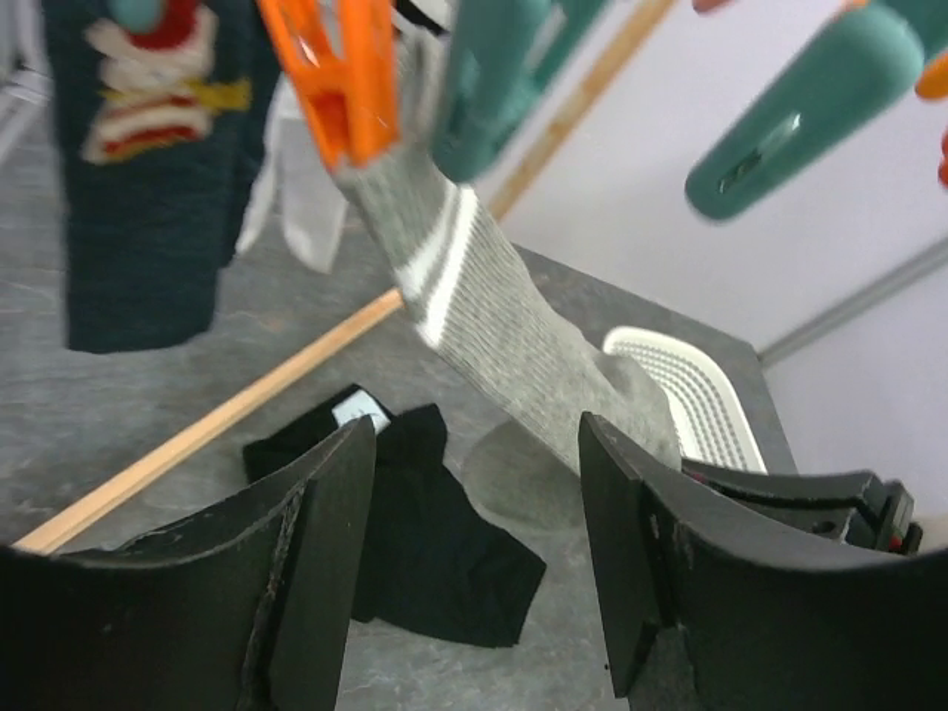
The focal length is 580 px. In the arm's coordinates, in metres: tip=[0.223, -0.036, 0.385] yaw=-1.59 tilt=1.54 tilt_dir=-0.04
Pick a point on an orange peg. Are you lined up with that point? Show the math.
Orange peg: at (334, 76)
Where the gripper would land if lowered vertically: (219, 663)
Offset right in the image ~ -0.061 m (as if seen from straight overhead; perspective puts the point's pixel right of the landing spot)
Offset up in the image ~ 0.045 m
Image right, in the arm's axes = (cos(yaw), sin(yaw)) = (cos(-1.59), sin(-1.59)) = (-0.019, -1.000)
Image up, in the arm's axes = (-sin(yaw), cos(yaw)) = (1.000, -0.019)
Move = offset right * image right + offset up * image up = -0.061 * (-0.019, -1.000) + 0.045 * (1.000, -0.019) = (0.046, 0.060) m
Goal = tip + move = (0.223, -0.036) + (0.046, 0.060) = (0.269, 0.024) m
Distance to move = sqrt(0.046**2 + 0.060**2) = 0.076 m
Lined up (within 0.02 m)? 0.076 >= 0.02, so no
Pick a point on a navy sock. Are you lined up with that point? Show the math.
Navy sock: at (150, 178)
Where the gripper would land if lowered vertically: (219, 663)
Offset right in the image ~ -0.108 m
Offset up in the image ~ 0.112 m
Image right, in the arm's axes = (cos(yaw), sin(yaw)) = (cos(-1.59), sin(-1.59)) = (-0.019, -1.000)
Image up, in the arm's axes = (-sin(yaw), cos(yaw)) = (1.000, -0.019)
Move = offset right * image right + offset up * image up = -0.108 * (-0.019, -1.000) + 0.112 * (1.000, -0.019) = (0.114, 0.106) m
Goal = tip + move = (0.223, -0.036) + (0.114, 0.106) = (0.337, 0.070) m
Distance to move = sqrt(0.114**2 + 0.106**2) = 0.156 m
Lined up (within 0.02 m)? 0.156 >= 0.02, so no
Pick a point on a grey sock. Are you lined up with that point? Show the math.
Grey sock: at (504, 328)
Where the gripper would land if lowered vertically: (219, 663)
Offset right in the image ~ 0.019 m
Offset up in the image ~ 0.053 m
Image right, in the arm's axes = (cos(yaw), sin(yaw)) = (cos(-1.59), sin(-1.59)) = (-0.019, -1.000)
Image up, in the arm's axes = (-sin(yaw), cos(yaw)) = (1.000, -0.019)
Move = offset right * image right + offset up * image up = 0.019 * (-0.019, -1.000) + 0.053 * (1.000, -0.019) = (0.053, -0.020) m
Goal = tip + move = (0.223, -0.036) + (0.053, -0.020) = (0.276, -0.056) m
Distance to move = sqrt(0.053**2 + (-0.020)**2) = 0.057 m
Lined up (within 0.02 m)? 0.057 >= 0.02, so no
